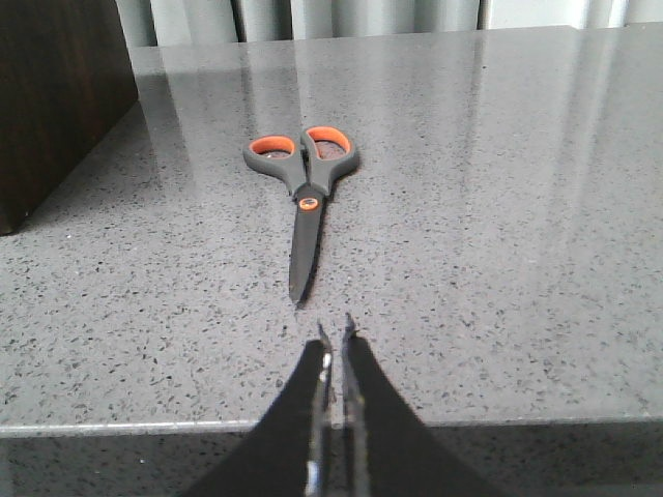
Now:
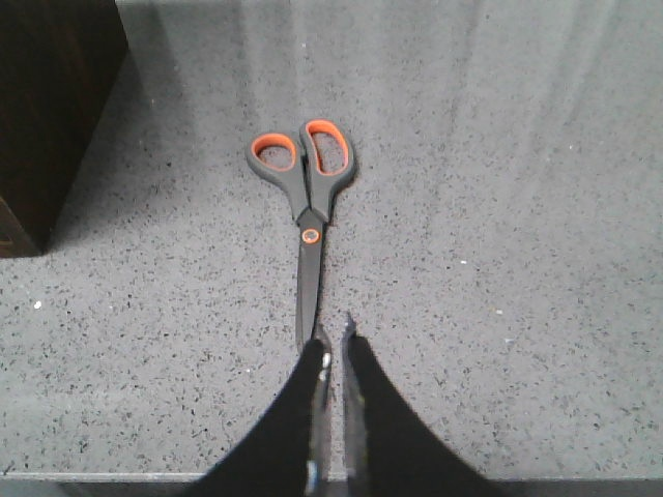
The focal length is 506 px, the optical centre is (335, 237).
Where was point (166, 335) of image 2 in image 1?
[135, 293]
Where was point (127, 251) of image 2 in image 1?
[106, 228]
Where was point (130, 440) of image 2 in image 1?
[70, 390]
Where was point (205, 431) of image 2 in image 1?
[168, 378]
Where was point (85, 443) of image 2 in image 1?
[13, 394]
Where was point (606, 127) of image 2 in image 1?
[621, 125]
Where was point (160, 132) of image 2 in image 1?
[158, 147]
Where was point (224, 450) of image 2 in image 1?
[189, 398]
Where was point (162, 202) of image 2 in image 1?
[150, 192]
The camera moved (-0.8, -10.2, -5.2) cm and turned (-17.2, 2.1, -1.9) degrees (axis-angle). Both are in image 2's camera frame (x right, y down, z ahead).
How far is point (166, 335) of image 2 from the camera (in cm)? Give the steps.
Same point in image 1: (135, 293)
Lens distortion: small
Corrected for the turn = (135, 293) rotated by (17.2, -2.1, 1.9) degrees = (111, 132)
Disparity in y = 132 - 335 = -203 px
Pixels from centre = 132 - 237 = -105 px
Depth = (focal length × move down - pixels from centre × move ahead) / disparity = (506 × (-10.2) - (-105) × (-5.2)) / (-203) = (-5161.2 - 546) / (-203) = -5707.2 / (-203) = 28.1 cm
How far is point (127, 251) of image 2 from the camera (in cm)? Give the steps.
Same point in image 1: (106, 228)
Lens distortion: small
Corrected for the turn = (106, 228) rotated by (17.2, -2.1, 1.9) degrees = (73, 60)
Disparity in y = 60 - 251 = -191 px
Pixels from centre = 60 - 237 = -177 px
Depth = (focal length × move down - pixels from centre × move ahead) / disparity = (506 × (-10.2) - (-177) × (-5.2)) / (-191) = (-5161.2 - 920.4) / (-191) = -6081.6 / (-191) = 31.8 cm
